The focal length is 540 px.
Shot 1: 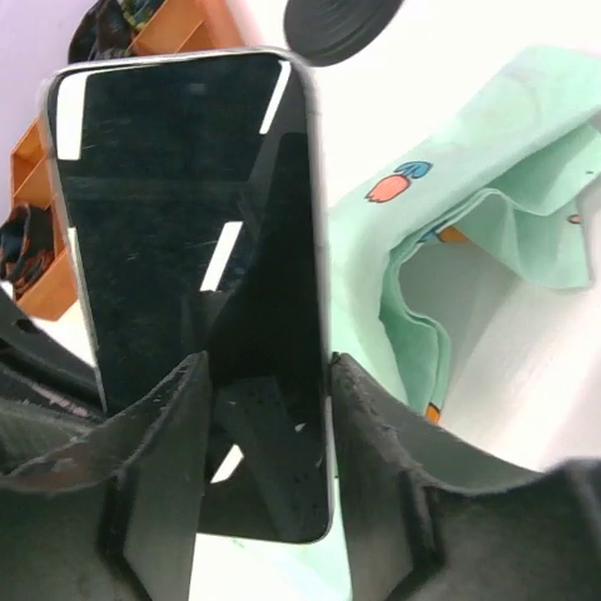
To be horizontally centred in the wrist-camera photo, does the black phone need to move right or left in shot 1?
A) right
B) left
A) right
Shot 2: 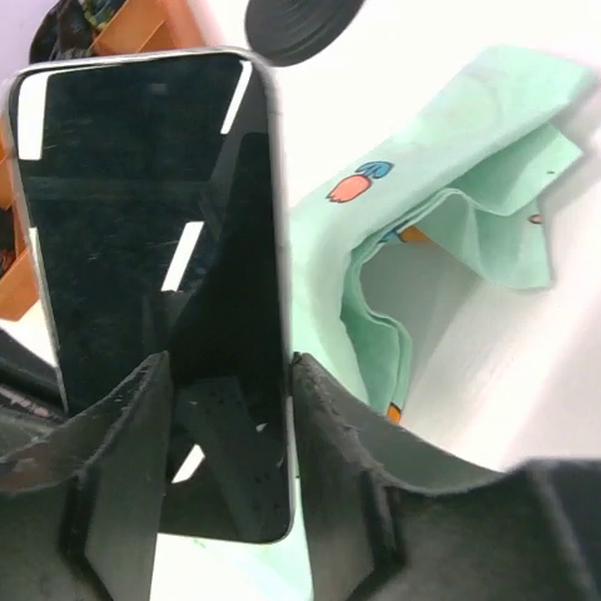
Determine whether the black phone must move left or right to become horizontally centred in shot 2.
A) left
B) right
B) right
